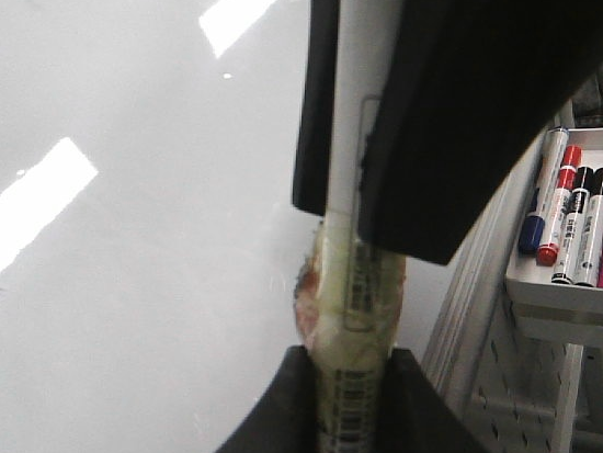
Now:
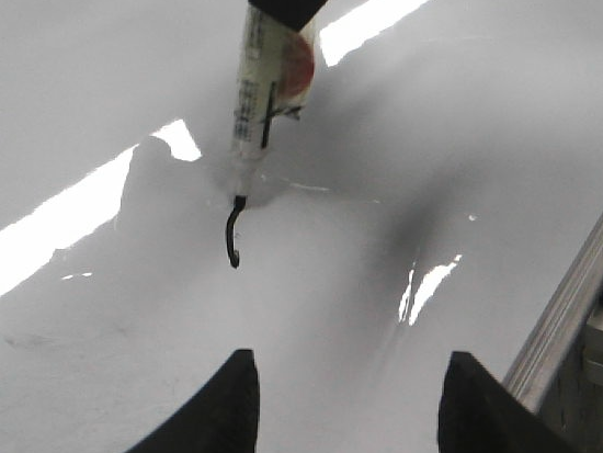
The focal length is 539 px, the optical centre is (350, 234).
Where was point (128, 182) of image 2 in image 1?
out of view
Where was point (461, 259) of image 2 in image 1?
hidden
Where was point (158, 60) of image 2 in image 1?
out of view
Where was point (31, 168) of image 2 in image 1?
out of view
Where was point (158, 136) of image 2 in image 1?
out of view
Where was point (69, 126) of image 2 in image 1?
out of view
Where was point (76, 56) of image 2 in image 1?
out of view
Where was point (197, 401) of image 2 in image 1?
on the gripper
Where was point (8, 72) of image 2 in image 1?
out of view
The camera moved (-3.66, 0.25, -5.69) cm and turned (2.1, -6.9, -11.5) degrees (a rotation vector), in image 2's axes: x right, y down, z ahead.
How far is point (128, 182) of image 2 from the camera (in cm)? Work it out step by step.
Match in image 1: out of view, so can't triangulate
Estimated depth ≈ 22.3 cm
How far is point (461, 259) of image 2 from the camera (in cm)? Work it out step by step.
Match in image 1: hidden, so can't triangulate
Estimated depth ≈ 27.1 cm
